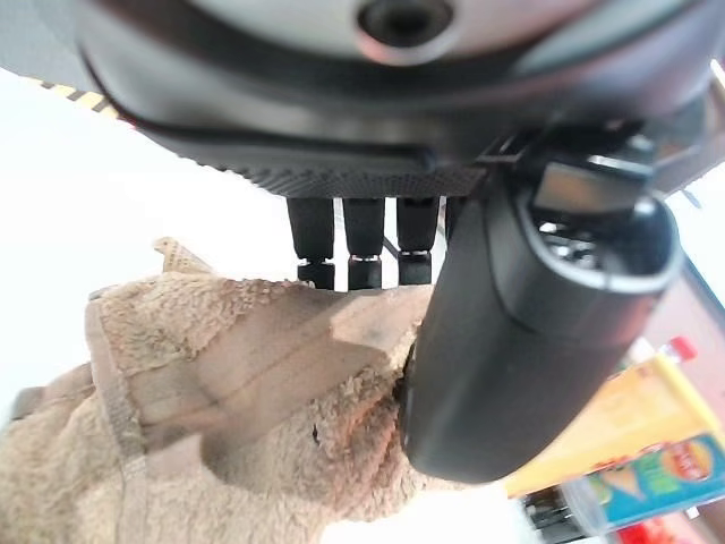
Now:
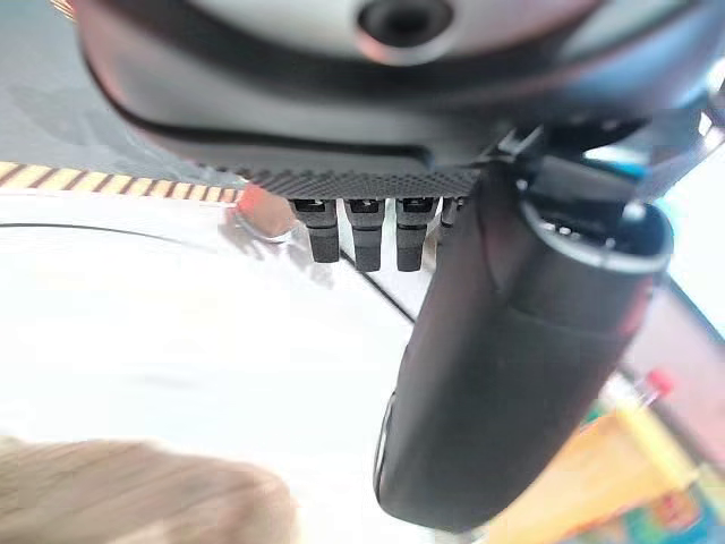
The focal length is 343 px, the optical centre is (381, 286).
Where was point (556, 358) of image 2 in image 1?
on the gripper
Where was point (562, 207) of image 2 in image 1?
on the gripper
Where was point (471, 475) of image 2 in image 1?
on the gripper
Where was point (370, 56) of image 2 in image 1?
on the gripper
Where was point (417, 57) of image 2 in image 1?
on the gripper
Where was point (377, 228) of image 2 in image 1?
on the gripper
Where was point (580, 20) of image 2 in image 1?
on the gripper
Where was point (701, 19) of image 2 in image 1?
on the gripper
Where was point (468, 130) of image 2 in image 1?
on the gripper
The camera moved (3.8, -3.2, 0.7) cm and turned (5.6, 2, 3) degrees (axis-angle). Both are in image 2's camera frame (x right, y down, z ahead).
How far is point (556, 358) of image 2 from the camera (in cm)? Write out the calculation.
In image 1: it moves with the camera, so can't triangulate
Depth ≈ 5.3 cm
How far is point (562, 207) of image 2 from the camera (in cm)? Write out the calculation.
In image 1: it moves with the camera, so can't triangulate
Depth ≈ 4.9 cm
